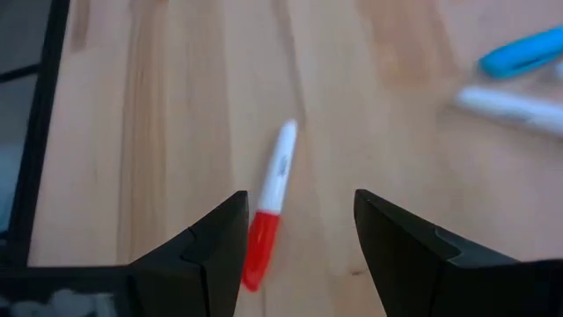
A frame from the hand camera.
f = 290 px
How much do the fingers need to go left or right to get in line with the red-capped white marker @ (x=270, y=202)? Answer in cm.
left 1.5 cm
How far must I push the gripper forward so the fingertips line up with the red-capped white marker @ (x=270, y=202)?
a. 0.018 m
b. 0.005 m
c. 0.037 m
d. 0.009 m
c
